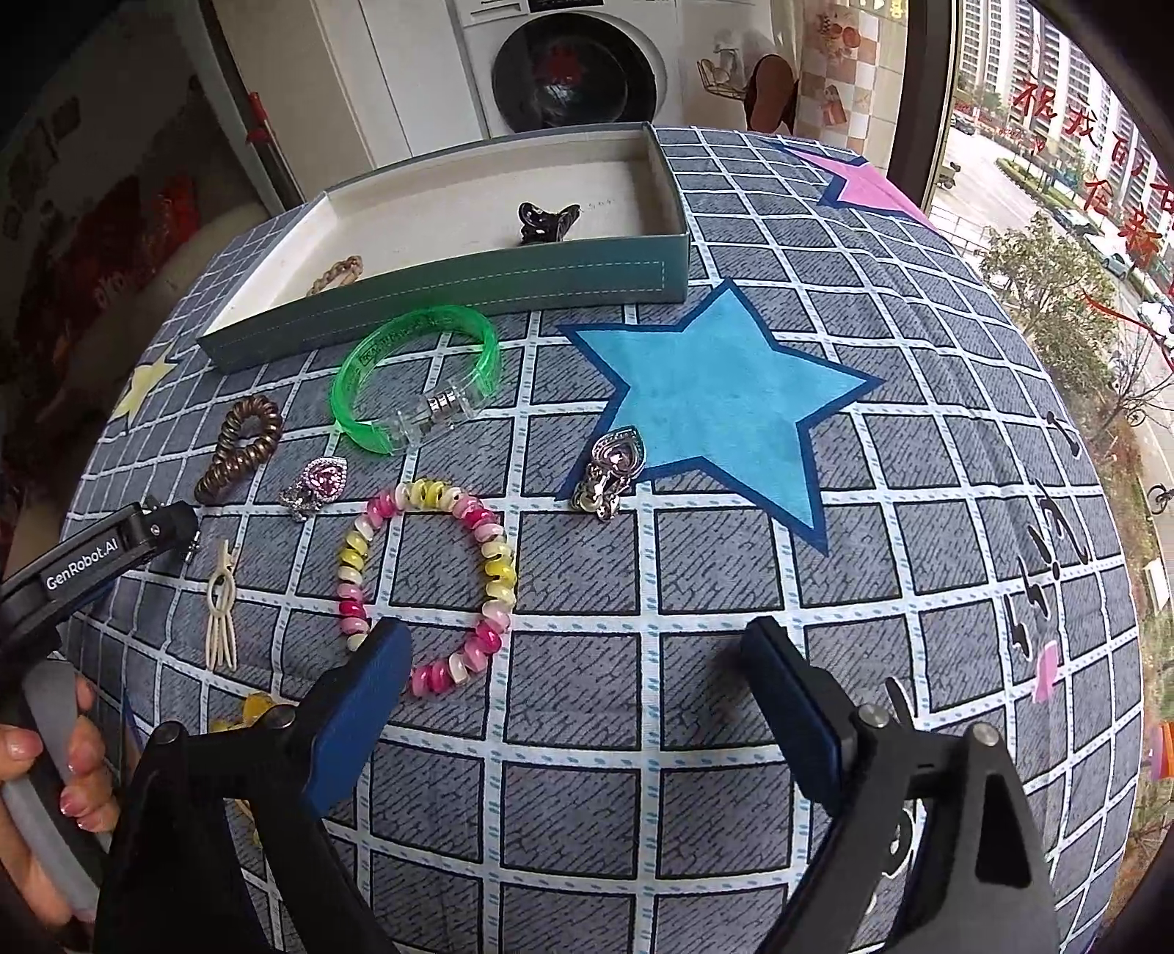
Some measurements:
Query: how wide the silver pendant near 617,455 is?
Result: 0.6 in
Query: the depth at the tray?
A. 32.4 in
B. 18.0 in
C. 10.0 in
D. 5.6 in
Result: C.
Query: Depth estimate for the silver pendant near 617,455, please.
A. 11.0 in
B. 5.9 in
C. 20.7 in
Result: B.
